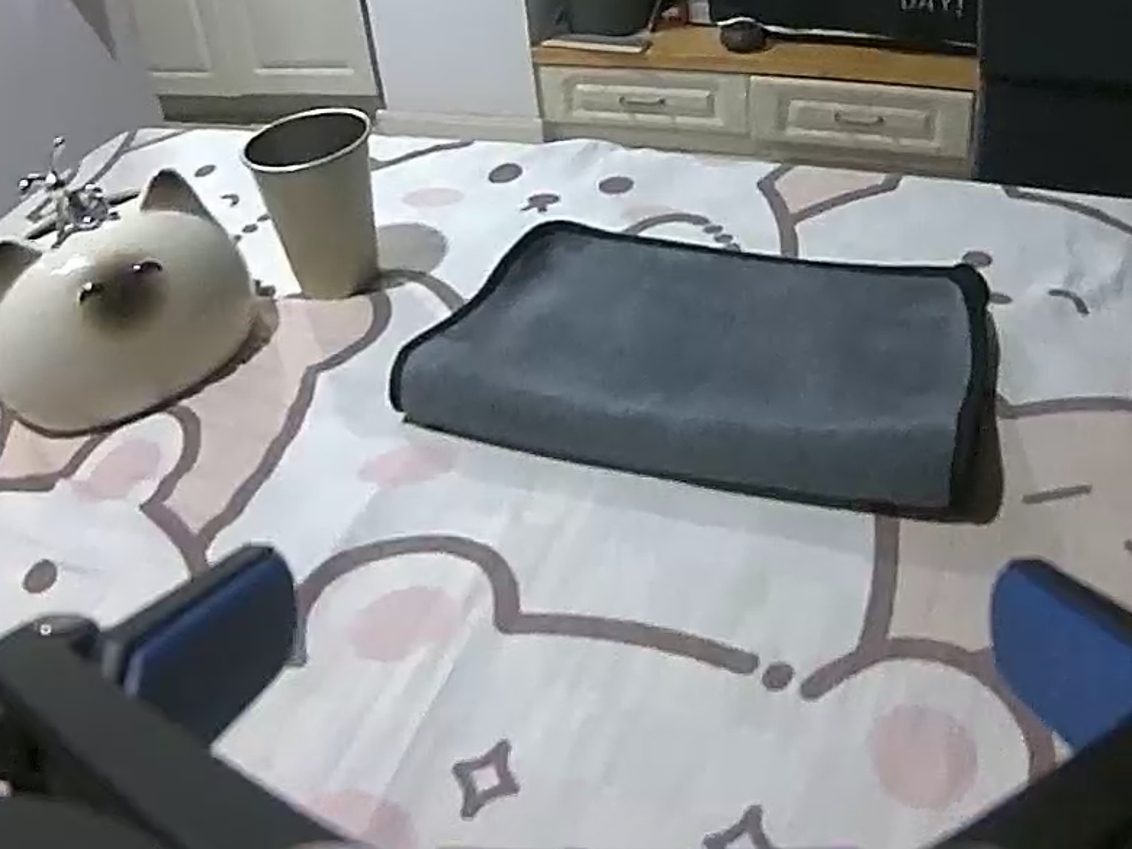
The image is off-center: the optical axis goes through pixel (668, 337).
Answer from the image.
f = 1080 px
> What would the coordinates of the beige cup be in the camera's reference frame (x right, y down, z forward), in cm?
-19.8, -9.0, 61.3
